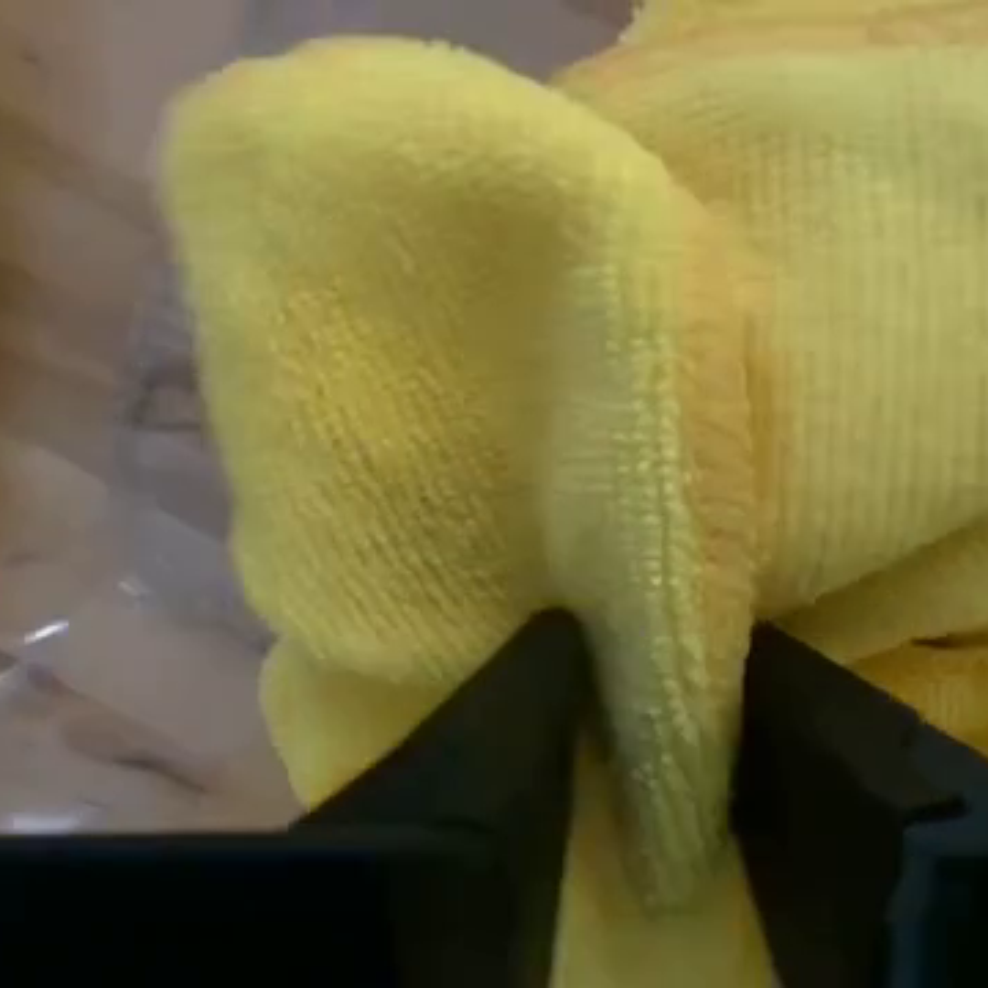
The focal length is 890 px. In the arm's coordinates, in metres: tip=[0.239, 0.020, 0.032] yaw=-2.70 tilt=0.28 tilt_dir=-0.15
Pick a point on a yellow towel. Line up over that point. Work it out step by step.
Yellow towel: pixel (668, 684)
Spot straight below the gripper: (652, 645)
Error right in the picture ≈ 0.005 m
Error up in the picture ≈ 0.006 m, after correcting for the viewing angle (in raw pixels, the point is below the landing spot)
Picture right, in the arm's axes = (cos(yaw), sin(yaw)) = (cos(-2.70), sin(-2.70)) = (-0.904, -0.427)
Picture up, in the arm's axes = (-sin(yaw), cos(yaw)) = (0.427, -0.904)
Move = error right * picture right + error up * picture up = 0.005 * (-0.904, -0.427) + 0.006 * (0.427, -0.904) = (-0.002, -0.008) m
Goal = tip + move = (0.239, 0.020) + (-0.002, -0.008) = (0.237, 0.012) m
Distance to move = sqrt((-0.002)^2 + (-0.008)^2) = 0.008 m
Lined up before moving (within 0.02 m)? 0.008 < 0.02, so yes
